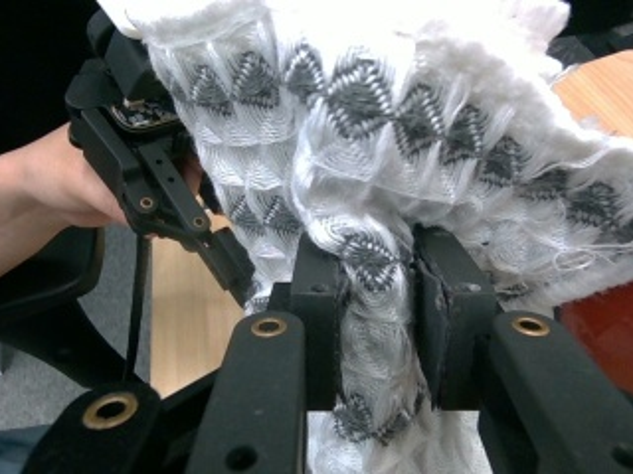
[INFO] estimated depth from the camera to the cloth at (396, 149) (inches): 3.0
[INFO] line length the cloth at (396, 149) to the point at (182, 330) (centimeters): 39.2
